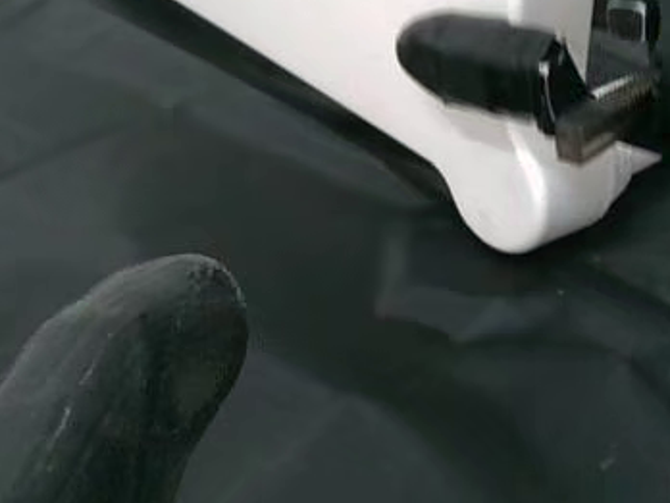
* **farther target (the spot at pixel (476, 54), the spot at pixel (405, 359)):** The spot at pixel (405, 359)
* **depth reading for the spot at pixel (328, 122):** 360 mm
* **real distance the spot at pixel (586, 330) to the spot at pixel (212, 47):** 264 mm
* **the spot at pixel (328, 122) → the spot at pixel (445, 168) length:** 84 mm
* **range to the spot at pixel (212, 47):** 426 mm
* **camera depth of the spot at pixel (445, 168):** 294 mm
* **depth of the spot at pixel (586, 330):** 260 mm
